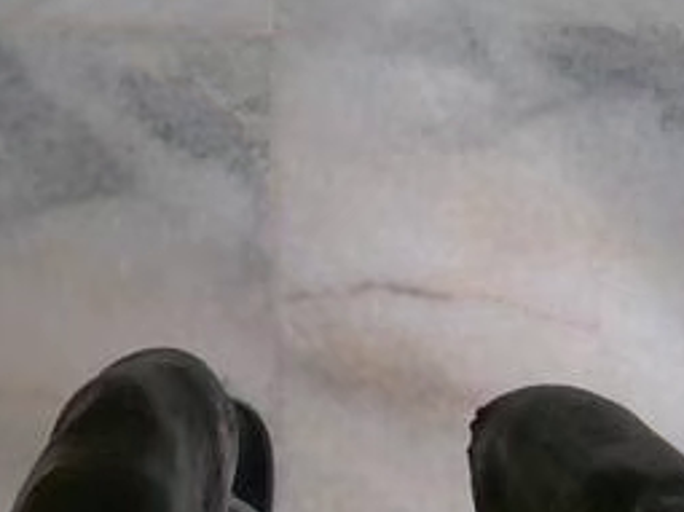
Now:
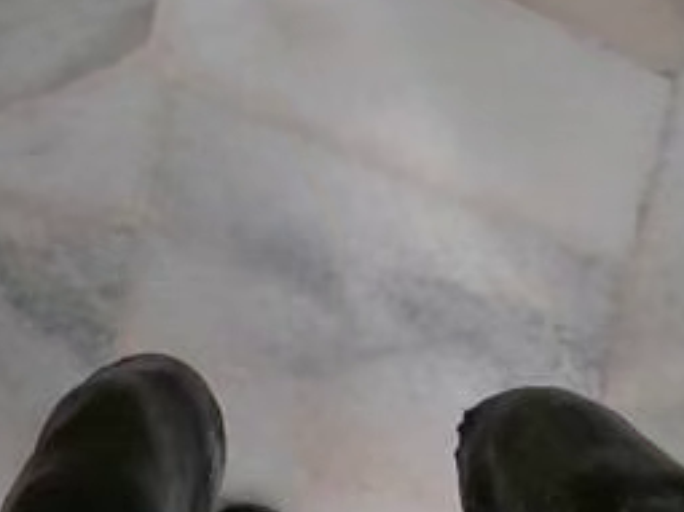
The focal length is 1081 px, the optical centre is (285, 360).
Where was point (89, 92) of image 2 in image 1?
out of view
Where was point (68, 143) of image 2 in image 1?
out of view
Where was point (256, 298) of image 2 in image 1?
[404, 82]
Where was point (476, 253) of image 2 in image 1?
out of view
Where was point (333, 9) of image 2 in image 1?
out of view
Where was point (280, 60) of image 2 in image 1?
out of view
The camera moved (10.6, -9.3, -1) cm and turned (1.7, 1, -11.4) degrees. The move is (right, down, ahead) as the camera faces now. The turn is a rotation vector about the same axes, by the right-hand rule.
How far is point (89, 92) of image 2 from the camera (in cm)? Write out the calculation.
Same point in image 1: out of view, so can't triangulate
Estimated depth ~ 65.5 cm
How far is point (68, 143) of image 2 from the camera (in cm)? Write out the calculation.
Same point in image 1: out of view, so can't triangulate
Estimated depth ~ 65.6 cm
